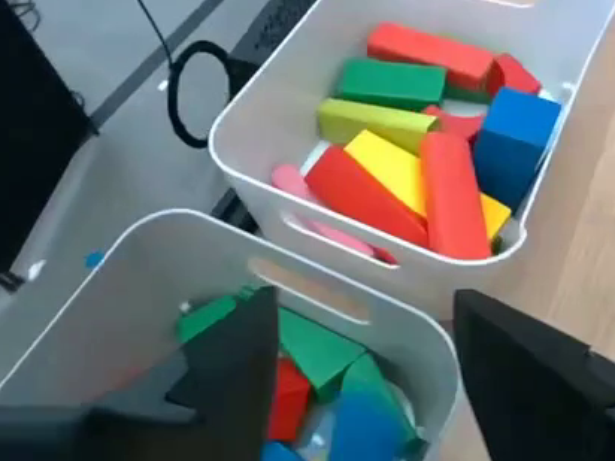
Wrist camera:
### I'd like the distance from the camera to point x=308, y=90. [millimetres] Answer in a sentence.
The depth of point x=308, y=90 is 266 millimetres.

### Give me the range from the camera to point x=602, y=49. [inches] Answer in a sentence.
Relative to the camera, point x=602, y=49 sits at a depth of 12.7 inches.

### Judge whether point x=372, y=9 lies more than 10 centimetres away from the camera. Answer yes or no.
yes

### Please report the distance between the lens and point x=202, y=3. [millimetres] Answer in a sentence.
From the viewpoint of this photo, point x=202, y=3 is 1849 millimetres away.

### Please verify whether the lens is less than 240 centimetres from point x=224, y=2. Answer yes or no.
yes

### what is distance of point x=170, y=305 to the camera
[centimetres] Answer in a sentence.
Point x=170, y=305 appears at a camera distance of 22.3 centimetres.

